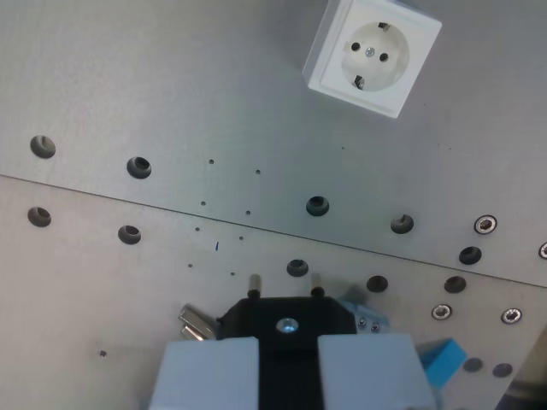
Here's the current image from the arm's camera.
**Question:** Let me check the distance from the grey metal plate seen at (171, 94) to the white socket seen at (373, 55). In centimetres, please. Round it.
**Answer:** 14

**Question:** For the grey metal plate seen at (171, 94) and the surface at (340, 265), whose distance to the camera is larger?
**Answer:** surface at (340, 265)

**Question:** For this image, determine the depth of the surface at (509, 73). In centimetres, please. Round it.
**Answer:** 36

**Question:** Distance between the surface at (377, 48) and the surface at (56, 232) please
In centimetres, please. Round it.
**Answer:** 29

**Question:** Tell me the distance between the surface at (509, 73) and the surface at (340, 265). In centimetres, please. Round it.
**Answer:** 19

